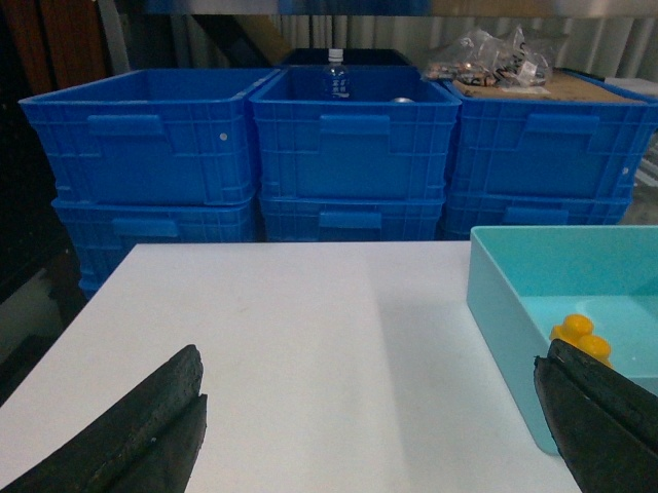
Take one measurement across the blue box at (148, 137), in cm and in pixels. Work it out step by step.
Real span ~ 30.9 cm
Edges: (39, 137), (256, 137)
Span in pixels = 256 - 39 = 217 px
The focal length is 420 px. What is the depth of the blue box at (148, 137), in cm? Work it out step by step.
Depth = focal length * real span / span in pixels = 420 * 30.9 / 217 = 59.8 cm
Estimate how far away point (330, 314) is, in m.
0.503
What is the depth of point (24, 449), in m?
0.347
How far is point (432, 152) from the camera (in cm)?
63.7
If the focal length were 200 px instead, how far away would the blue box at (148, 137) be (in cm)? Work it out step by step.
Depth = focal length * real span / span in pixels = 200 * 30.9 / 217 = 28.5 cm
